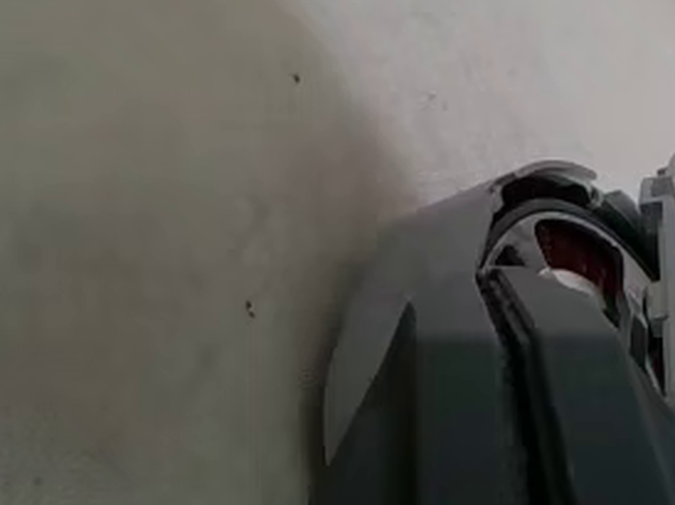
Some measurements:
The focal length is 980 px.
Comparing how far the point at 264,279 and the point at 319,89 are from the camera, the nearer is the point at 264,279.
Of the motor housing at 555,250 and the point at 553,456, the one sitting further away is the motor housing at 555,250.
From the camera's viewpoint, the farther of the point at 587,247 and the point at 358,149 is the point at 358,149.
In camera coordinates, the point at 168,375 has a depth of 13 centimeters.
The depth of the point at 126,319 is 13 centimeters.
